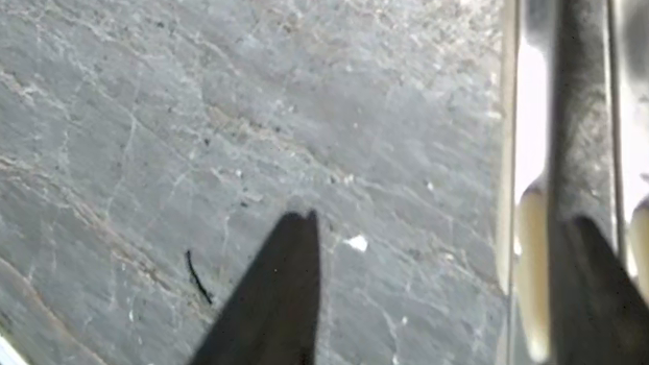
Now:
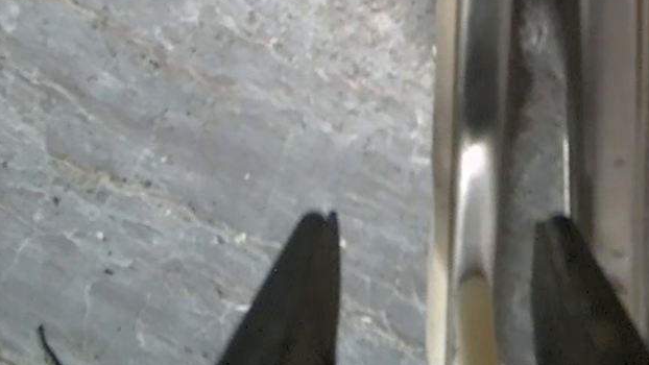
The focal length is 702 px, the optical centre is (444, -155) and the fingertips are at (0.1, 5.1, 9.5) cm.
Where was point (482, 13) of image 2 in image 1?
out of view
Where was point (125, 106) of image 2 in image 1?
[264, 64]
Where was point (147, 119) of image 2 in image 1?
[280, 74]
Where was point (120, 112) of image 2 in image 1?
[260, 68]
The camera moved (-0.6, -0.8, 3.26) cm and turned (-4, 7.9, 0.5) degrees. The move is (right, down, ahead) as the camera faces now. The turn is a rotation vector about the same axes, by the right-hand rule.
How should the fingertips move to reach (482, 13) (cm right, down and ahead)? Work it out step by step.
Same point in image 1: out of view, so can't triangulate
Depth ≈ 10.2 cm
Right of the camera = (x − centre x) × depth ÷ focal length = (482 − 444) × 10.2 ÷ 702 = 0.6 cm
Down from the camera = (y − centre y) × depth ÷ focal length = (13 − (-155)) × 10.2 ÷ 702 = 2.4 cm
Offset = (right, down, depth) − fingertips = (0.6, 2.4, 10.2) − (0.1, 5.1, 9.5) = (0.5, -2.7, 0.7) cm
Would the fingertips close on that exact spot? no
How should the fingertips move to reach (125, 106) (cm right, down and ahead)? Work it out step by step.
Same point in image 1: (264, 64)
Lens distortion: small
Corrected for the turn = (264, 64) rotated by (4, -7.9, -0.5) degrees = (163, 22)
Shift in y = 22 − 106 = -84 px
Pixels from centre = 22 − (-155) = 177 px
Depth = (focal length × move down − pixels from centre × move ahead) ÷ shift = (702 × (-0.8) − 177 × 3.26) ÷ (-84) = (-561.6 − 577.02) ÷ (-84) = -1138.62 ÷ (-84) = 13.6 cm
Right of the camera ≈ -6.2 cm
Down from the camera ≈ 4.7 cm
Offset = (right, down, depth) − fingertips = (-6.2, 4.7, 13.6) − (0.1, 5.1, 9.5) = (-6.3, -0.4, 4.1) cm
Would the fingertips close on that exact spot? no
